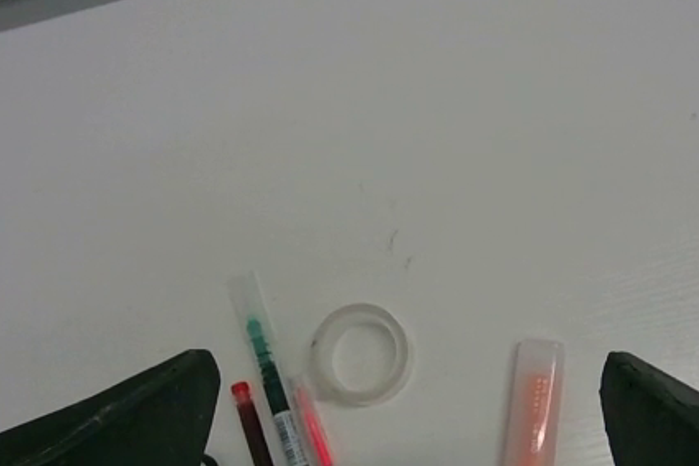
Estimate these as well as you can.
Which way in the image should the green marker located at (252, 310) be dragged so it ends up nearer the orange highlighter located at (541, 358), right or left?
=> right
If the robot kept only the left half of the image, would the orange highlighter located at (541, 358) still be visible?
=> no
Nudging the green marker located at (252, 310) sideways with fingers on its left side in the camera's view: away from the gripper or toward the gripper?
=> toward the gripper
